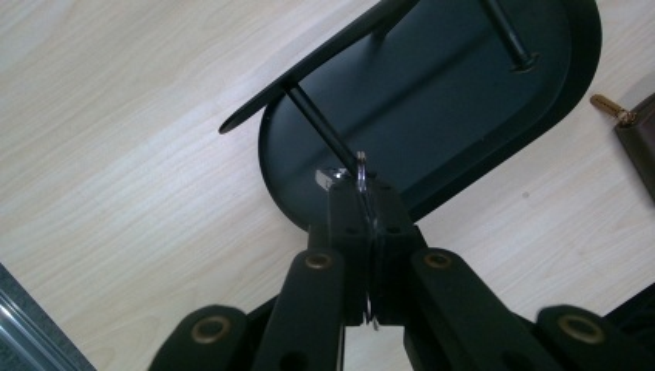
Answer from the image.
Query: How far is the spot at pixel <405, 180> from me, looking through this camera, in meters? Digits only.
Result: 0.295
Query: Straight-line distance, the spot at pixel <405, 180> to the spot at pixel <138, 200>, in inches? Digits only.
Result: 9.0
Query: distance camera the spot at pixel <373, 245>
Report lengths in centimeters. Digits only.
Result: 8.4
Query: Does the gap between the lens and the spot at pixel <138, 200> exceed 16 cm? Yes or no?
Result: yes
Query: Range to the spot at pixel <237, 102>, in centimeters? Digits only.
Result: 27.6
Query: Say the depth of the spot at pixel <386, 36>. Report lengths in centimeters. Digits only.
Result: 27.7
